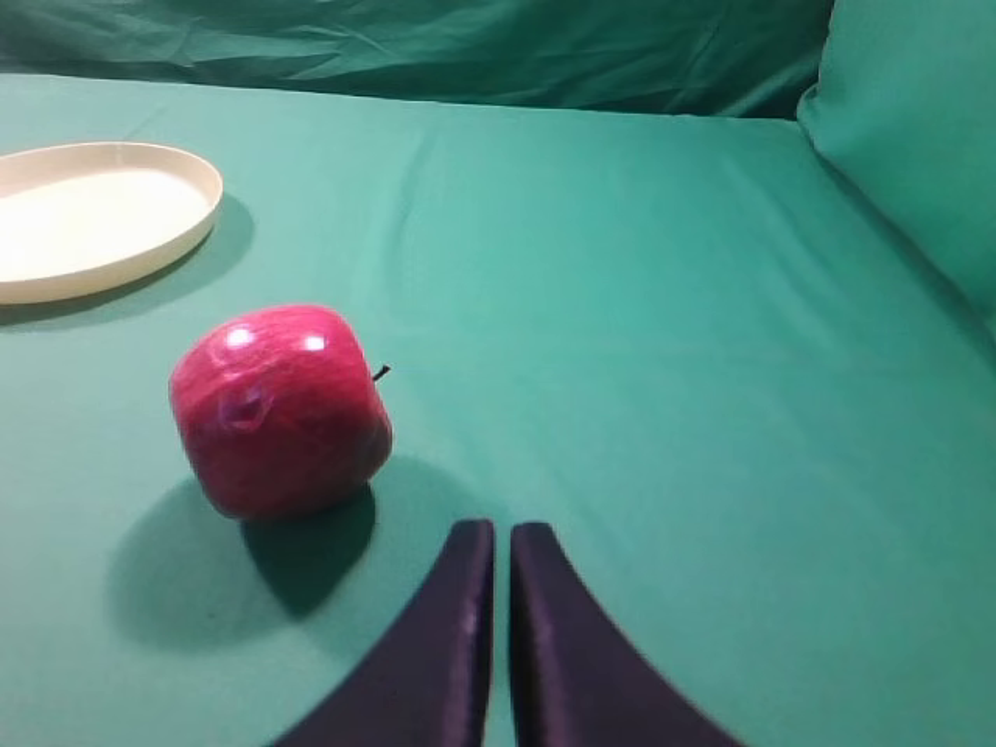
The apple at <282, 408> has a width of 0.066 m.
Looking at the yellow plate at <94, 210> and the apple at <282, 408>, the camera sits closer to the apple.
